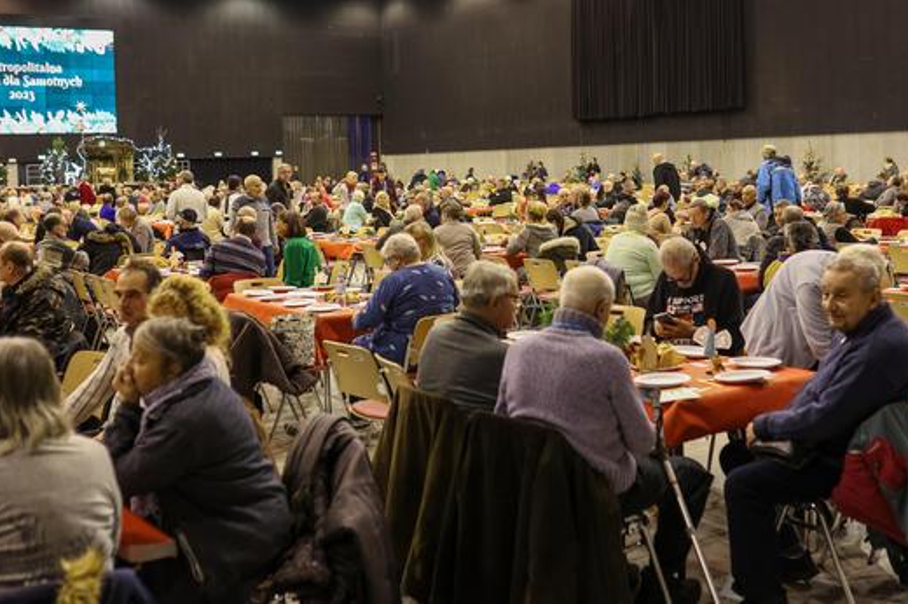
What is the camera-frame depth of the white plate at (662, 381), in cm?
432.8
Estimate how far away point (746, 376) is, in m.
4.355
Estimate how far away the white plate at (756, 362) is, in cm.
462.9
